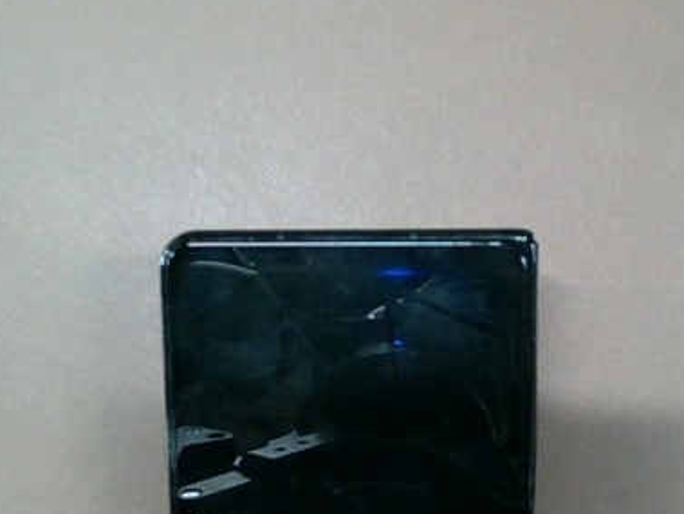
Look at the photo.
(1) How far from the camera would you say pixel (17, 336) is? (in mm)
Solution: The camera is 171mm from pixel (17, 336).
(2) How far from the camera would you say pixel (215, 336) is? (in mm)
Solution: Pixel (215, 336) sits about 129mm away.
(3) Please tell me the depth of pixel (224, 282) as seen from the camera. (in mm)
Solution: The depth is 128mm.
